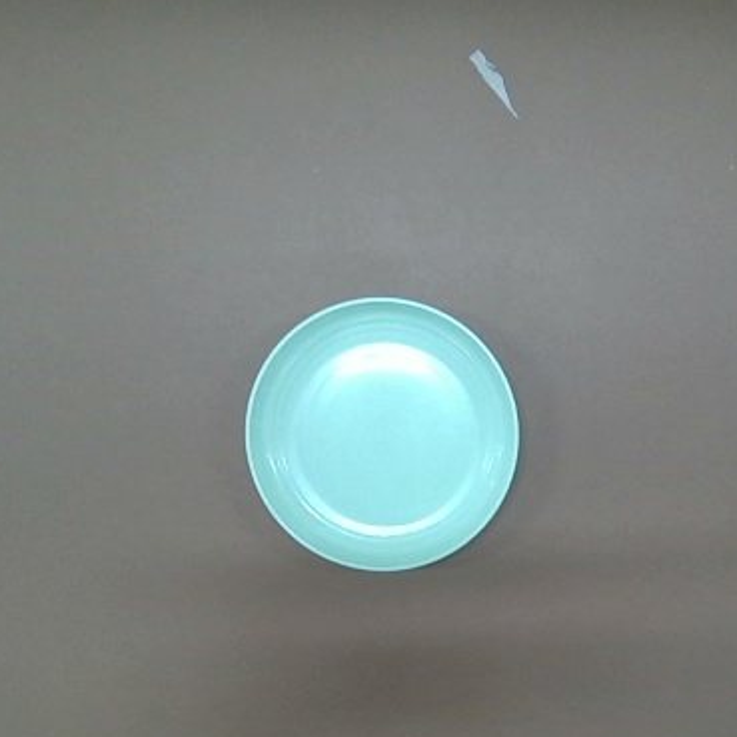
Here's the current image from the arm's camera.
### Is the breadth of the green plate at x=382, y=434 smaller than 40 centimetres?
yes

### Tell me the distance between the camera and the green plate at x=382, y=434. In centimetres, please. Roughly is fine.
58

